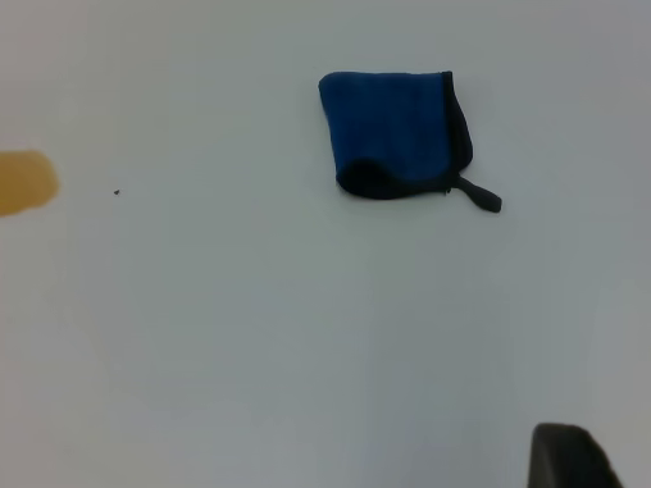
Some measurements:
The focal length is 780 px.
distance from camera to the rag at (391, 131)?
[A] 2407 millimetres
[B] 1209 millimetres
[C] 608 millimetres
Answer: C
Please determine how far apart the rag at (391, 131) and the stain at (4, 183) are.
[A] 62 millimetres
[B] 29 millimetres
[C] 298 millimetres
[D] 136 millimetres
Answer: C
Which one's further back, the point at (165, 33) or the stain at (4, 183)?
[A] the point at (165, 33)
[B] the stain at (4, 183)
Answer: A
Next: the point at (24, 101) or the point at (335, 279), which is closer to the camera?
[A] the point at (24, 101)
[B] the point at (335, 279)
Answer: B
